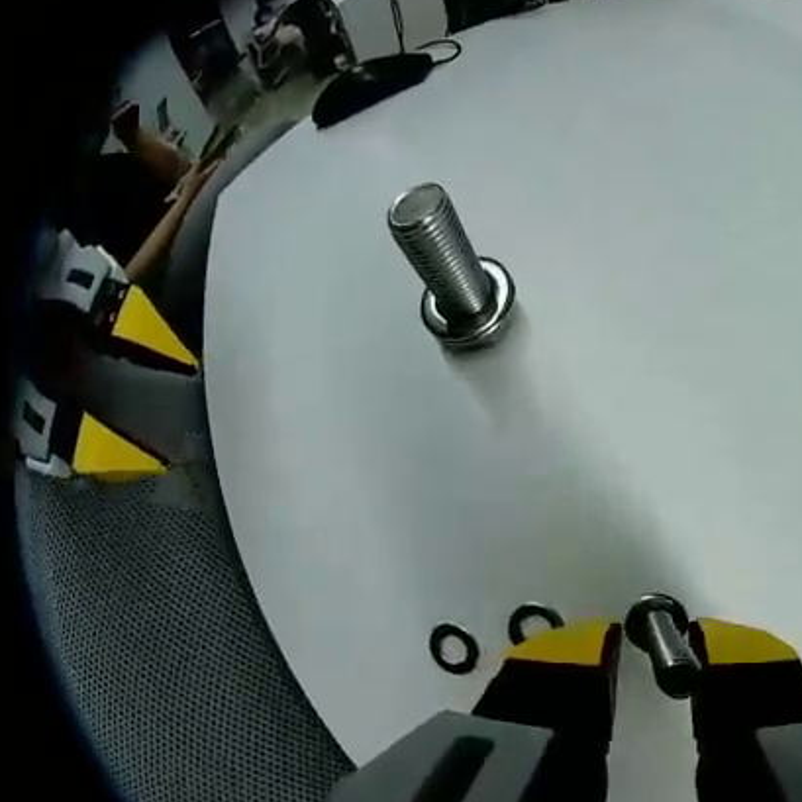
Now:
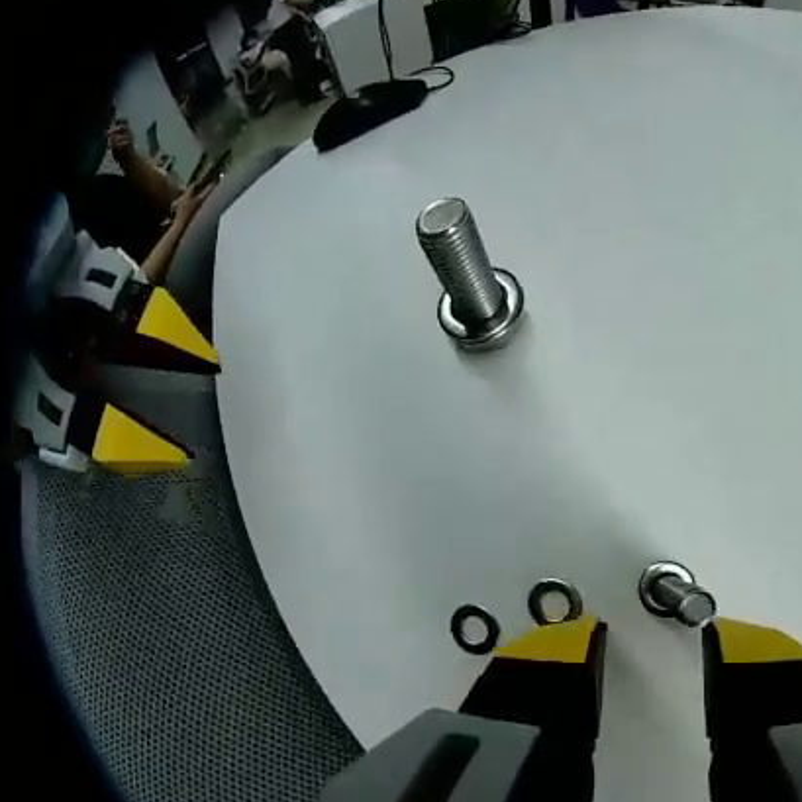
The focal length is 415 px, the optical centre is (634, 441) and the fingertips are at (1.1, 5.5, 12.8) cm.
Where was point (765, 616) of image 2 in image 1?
[752, 618]
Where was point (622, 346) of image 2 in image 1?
[625, 344]
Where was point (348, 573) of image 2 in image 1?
[331, 584]
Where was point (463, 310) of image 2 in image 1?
[448, 305]
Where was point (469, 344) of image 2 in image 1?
[456, 342]
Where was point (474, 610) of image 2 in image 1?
[453, 629]
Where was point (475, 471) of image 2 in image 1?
[461, 481]
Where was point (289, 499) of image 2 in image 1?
[276, 504]
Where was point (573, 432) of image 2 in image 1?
[568, 441]
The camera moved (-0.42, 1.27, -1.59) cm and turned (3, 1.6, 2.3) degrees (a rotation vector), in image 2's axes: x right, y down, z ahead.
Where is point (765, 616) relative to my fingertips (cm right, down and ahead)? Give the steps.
In image 1: (752, 618)
Lens distortion: too large to triangulate
Depth ≈ 14.2 cm
Right of the camera ≈ 5.0 cm
Down from the camera ≈ 6.7 cm
From the fingertips = (right, down, depth) - fingertips = (5.0, 6.7, 14.2) - (1.1, 5.5, 12.8) = (3.9, 1.2, 1.4) cm
Between the fingers? maybe
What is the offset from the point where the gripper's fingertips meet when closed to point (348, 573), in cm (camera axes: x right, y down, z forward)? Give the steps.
In image 1: (331, 584)
Lens distortion: too large to triangulate
Depth ≈ 13.7 cm
Right of the camera ≈ -12.0 cm
Down from the camera ≈ 5.5 cm
From the fingertips = (right, down, depth) - fingertips = (-12.0, 5.5, 13.7) - (1.1, 5.5, 12.8) = (-13.1, 0.0, 0.9) cm
Between the fingers? no
